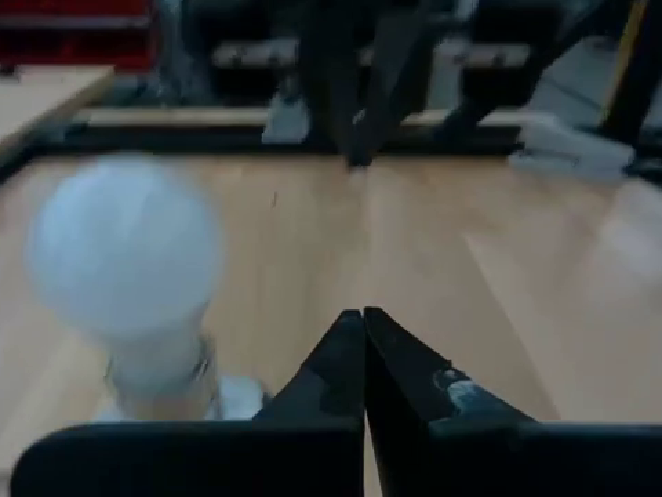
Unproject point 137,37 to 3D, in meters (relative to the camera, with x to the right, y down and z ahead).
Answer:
(-1.300, -1.410, 2.959)

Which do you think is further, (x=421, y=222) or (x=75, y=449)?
(x=421, y=222)

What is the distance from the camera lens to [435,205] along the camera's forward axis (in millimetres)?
460

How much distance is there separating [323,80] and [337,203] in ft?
0.757

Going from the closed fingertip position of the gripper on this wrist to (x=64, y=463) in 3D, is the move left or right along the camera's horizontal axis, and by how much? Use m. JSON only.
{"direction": "left", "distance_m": 0.029}

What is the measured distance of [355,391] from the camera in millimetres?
66

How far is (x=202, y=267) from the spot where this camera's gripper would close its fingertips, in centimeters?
6.8

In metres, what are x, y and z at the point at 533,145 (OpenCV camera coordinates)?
(0.247, -0.126, 0.551)

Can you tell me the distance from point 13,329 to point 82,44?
331.0 cm

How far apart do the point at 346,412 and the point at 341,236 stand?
345mm

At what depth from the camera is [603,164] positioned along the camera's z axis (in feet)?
1.729

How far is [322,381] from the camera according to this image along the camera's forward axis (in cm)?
6.8

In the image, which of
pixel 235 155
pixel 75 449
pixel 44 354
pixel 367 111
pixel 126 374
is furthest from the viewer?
pixel 235 155

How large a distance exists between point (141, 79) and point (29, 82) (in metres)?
2.553

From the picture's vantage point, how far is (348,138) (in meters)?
0.207

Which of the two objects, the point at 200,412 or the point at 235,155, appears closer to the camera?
the point at 200,412

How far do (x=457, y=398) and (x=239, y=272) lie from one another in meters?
0.304

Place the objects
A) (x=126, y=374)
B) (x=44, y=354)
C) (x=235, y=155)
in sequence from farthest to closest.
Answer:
(x=235, y=155) > (x=44, y=354) > (x=126, y=374)

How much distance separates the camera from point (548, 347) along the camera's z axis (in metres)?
0.298

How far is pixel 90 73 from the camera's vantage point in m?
0.867

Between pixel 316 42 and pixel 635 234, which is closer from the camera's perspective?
pixel 316 42

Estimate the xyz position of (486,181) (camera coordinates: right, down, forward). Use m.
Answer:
(0.176, -0.076, 0.512)

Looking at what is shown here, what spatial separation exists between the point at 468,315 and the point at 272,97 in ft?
0.657

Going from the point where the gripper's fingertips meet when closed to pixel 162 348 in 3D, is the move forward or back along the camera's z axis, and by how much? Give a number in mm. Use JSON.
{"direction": "forward", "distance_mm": 42}

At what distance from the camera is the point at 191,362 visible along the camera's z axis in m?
0.168

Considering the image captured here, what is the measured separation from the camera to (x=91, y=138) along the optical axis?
0.548 m

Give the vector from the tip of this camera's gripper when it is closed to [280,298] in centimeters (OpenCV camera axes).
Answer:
(-4.5, 1.7, 22.1)
